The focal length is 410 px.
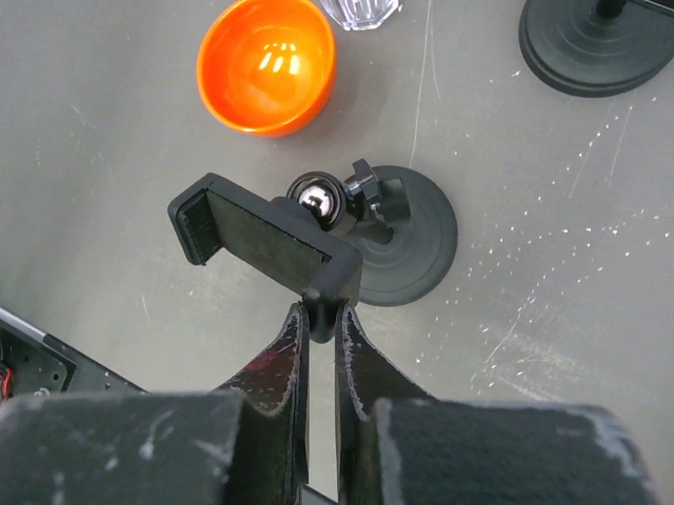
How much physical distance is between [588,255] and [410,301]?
5.33 inches

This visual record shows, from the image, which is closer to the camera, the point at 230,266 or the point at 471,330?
the point at 471,330

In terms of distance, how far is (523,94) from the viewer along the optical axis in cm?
32.2

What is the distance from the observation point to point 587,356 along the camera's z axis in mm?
298

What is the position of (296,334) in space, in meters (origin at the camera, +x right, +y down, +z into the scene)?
(-0.011, 0.021, 0.110)

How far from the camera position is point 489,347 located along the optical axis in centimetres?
31.5

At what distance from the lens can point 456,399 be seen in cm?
31.8

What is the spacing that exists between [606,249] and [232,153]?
1.039ft

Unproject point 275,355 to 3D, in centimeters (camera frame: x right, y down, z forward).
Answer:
(-1.4, 2.3, 9.6)

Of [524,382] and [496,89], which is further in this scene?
[496,89]

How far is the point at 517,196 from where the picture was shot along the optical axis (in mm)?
318

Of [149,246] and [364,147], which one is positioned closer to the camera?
[364,147]

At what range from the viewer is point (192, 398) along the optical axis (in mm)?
35

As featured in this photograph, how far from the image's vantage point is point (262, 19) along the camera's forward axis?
330 millimetres

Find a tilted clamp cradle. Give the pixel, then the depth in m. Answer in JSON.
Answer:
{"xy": [261, 239], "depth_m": 0.154}

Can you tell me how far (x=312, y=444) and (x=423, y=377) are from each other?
0.928 ft

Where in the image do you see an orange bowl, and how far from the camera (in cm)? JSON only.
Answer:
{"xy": [266, 63], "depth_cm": 34.5}

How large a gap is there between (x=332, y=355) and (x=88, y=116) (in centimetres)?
44.2

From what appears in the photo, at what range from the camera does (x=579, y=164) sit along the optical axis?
1.013 ft
